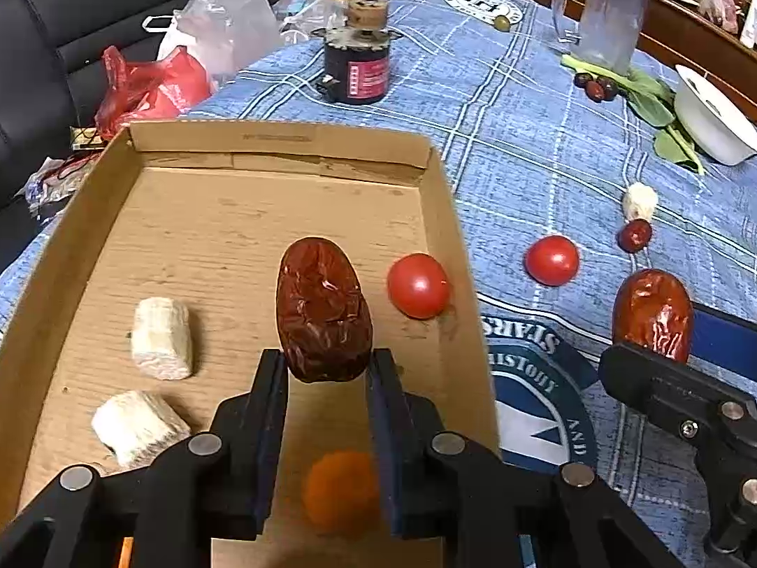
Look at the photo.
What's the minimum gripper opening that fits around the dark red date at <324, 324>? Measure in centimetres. 2.5 centimetres, roughly.
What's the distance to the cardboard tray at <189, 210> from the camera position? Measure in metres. The cardboard tray at <189, 210> sits about 0.256 metres away.
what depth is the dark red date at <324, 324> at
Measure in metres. 0.110 metres, roughly.
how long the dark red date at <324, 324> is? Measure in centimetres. around 4.2 centimetres
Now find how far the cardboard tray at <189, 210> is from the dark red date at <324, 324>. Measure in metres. approx 0.174 metres
